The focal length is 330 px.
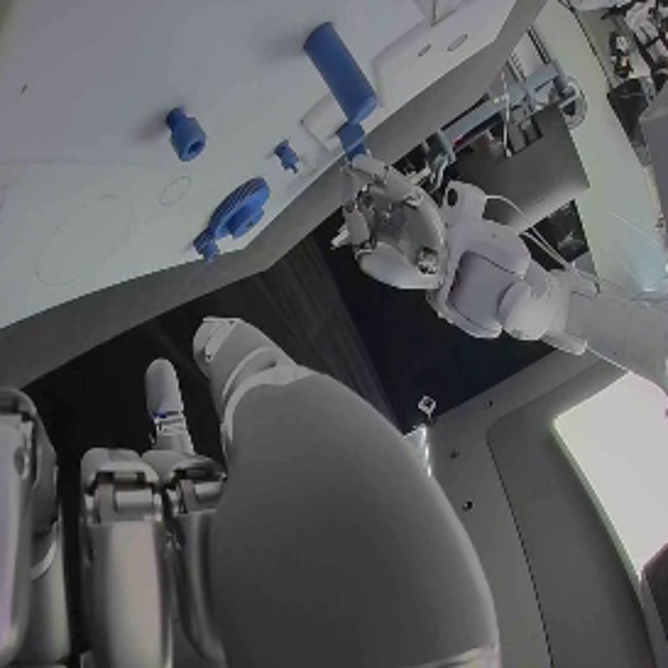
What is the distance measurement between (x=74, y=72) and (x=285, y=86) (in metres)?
0.115

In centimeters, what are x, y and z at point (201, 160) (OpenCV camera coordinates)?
(-7.4, -8.8, 18.3)

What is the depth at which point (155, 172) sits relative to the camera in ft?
0.502

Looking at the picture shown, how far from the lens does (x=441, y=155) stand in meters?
1.503

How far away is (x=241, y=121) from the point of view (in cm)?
16.2

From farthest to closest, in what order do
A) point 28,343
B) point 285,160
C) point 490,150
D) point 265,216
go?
point 490,150
point 265,216
point 285,160
point 28,343

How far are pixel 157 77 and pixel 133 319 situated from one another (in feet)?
0.995

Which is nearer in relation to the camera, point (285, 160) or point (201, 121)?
point (201, 121)

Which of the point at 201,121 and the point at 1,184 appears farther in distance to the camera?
the point at 201,121

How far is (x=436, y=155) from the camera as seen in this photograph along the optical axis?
5.198 feet

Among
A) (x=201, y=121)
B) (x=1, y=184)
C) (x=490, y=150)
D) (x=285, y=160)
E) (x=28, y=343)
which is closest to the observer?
(x=1, y=184)

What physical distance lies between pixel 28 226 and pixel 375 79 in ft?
0.823

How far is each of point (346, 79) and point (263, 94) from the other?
45mm

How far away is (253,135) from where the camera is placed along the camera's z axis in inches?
8.01

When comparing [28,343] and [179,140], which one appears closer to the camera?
[179,140]

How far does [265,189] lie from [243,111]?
13.1 centimetres

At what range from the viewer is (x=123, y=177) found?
134 mm

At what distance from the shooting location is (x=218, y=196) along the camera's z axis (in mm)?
247

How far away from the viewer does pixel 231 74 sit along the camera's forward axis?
0.119 m

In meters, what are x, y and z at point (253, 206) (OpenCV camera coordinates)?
(-0.067, -0.091, 0.280)

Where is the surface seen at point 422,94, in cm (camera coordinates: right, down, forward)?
(12.1, -24.3, 39.1)

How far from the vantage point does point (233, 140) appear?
175 millimetres

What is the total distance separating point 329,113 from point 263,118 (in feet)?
0.222
